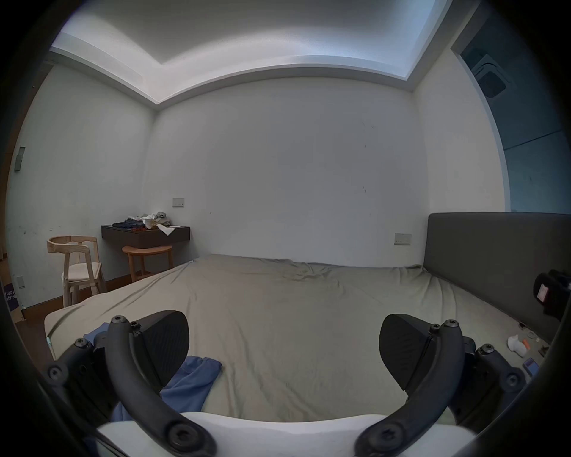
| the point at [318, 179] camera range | 4.5 ft |
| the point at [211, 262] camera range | 4.1 ft |
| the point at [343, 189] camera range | 4.4 ft |
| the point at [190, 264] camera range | 3.7 ft |
